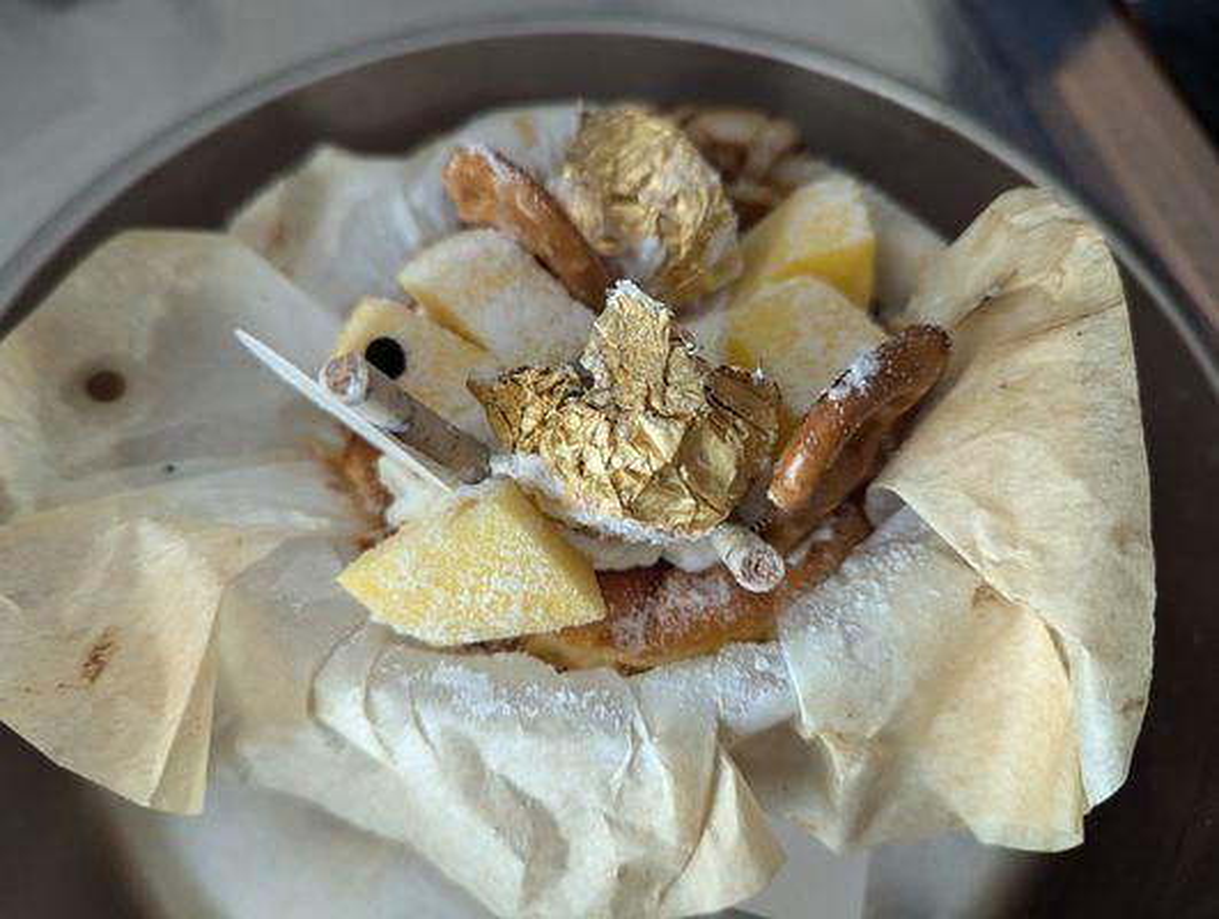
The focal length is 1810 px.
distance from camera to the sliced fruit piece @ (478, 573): 26.9 cm
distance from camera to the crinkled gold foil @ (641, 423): 26.0 cm
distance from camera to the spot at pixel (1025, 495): 26.5 cm
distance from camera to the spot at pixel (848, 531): 28.9 cm
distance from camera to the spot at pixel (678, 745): 26.9 cm
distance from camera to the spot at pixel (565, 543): 27.5 cm
